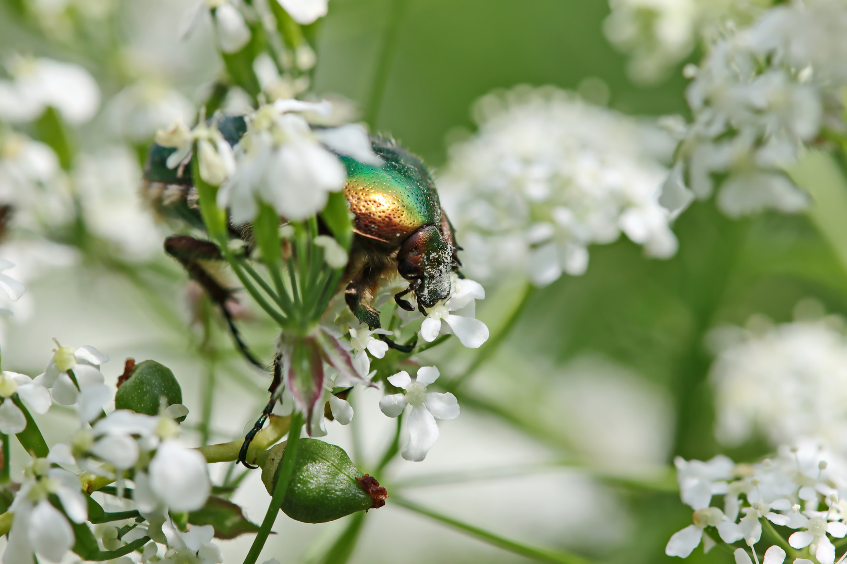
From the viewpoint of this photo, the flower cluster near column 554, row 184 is 8 centimetres away.
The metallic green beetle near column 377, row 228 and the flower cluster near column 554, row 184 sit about 2 centimetres from each other.
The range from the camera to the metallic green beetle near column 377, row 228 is 7 centimetres.
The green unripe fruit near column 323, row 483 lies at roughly 6 centimetres from the camera.
